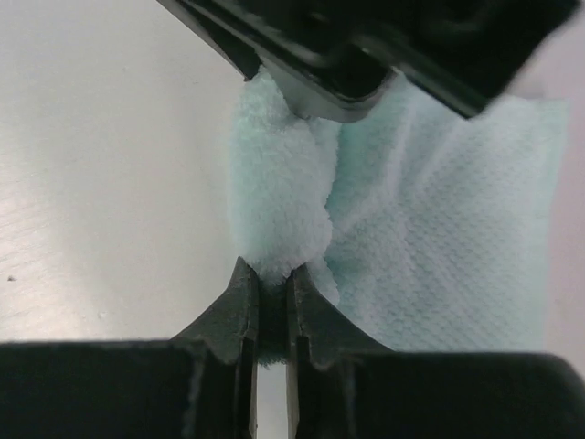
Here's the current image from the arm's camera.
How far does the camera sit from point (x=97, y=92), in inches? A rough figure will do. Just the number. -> 5
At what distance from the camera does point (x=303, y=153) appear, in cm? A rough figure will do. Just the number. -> 12
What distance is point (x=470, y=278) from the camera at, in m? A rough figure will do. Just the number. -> 0.17
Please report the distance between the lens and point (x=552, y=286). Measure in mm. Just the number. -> 209
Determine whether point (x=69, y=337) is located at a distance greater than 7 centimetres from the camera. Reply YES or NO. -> YES
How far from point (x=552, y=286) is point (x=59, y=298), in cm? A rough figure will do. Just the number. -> 23
